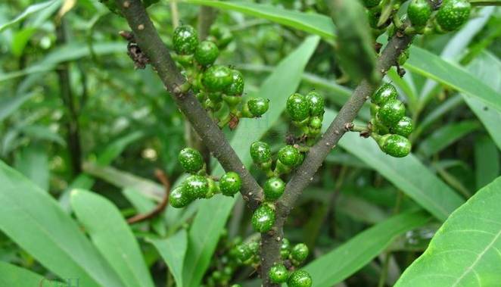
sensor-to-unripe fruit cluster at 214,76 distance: 23.9 cm
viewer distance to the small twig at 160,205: 40.5 cm
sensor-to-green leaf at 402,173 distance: 37.6 cm
